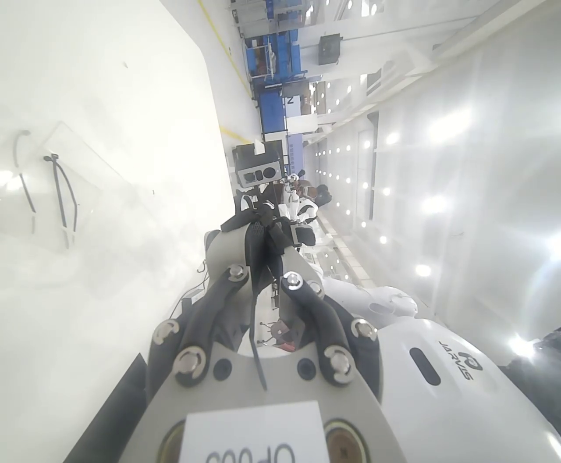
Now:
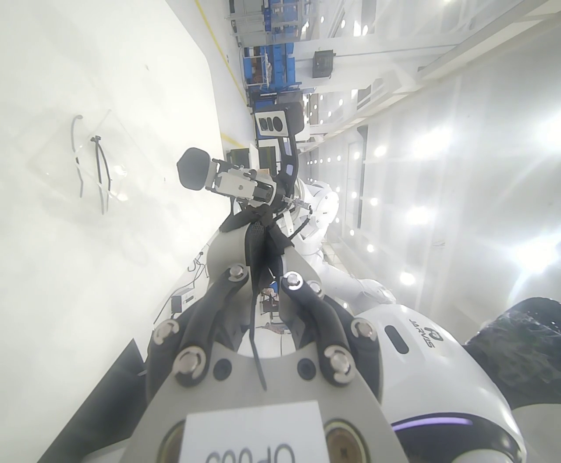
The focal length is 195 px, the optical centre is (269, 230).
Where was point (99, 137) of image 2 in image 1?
[56, 155]
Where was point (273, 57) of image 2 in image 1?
[277, 46]
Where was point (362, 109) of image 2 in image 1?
[372, 94]
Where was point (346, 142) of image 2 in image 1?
[355, 131]
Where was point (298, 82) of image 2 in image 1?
[304, 71]
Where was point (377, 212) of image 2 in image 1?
[390, 202]
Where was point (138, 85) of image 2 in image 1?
[113, 85]
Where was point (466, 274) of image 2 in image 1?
[488, 266]
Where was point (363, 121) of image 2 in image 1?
[373, 107]
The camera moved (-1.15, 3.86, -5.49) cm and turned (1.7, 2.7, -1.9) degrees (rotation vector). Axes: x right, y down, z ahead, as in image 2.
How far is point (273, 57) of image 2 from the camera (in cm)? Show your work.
Match in image 1: (277, 46)
Lens distortion: small
Without the rotation = (277, 46) rotated by (-1.7, -2.7, 1.9) degrees = (274, 57)
Parallax in x = 274 - 273 = 1 px, too small to triangulate
Depth by eye ≈ 479.4 cm
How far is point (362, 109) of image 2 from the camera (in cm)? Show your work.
Match in image 1: (372, 94)
Lens distortion: small
Without the rotation = (372, 94) rotated by (-1.7, -2.7, 1.9) degrees = (363, 109)
Parallax in x = 363 - 362 = 1 px, too small to triangulate
Depth by eye ≈ 520.8 cm
